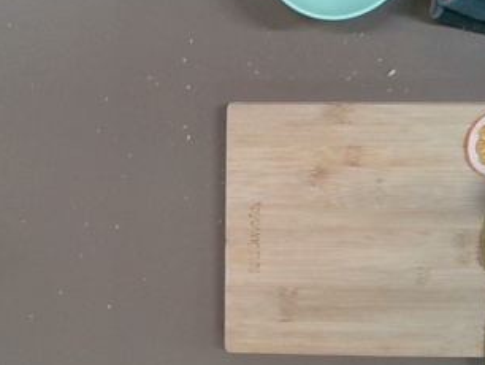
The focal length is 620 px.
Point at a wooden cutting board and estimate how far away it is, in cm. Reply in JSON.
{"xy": [358, 203], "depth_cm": 54.2}
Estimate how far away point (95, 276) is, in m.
0.593
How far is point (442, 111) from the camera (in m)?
0.517
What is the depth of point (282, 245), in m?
0.556
